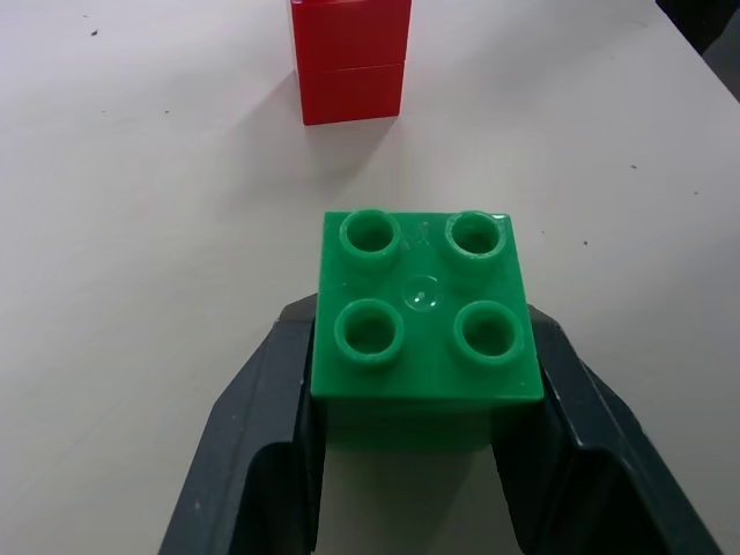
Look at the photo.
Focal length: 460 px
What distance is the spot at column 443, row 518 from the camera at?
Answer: 0.074 m
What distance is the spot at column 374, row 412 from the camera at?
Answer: 0.069 m
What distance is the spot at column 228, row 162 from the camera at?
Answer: 0.135 m
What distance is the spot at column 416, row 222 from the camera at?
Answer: 0.078 m
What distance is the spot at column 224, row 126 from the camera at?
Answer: 0.142 m
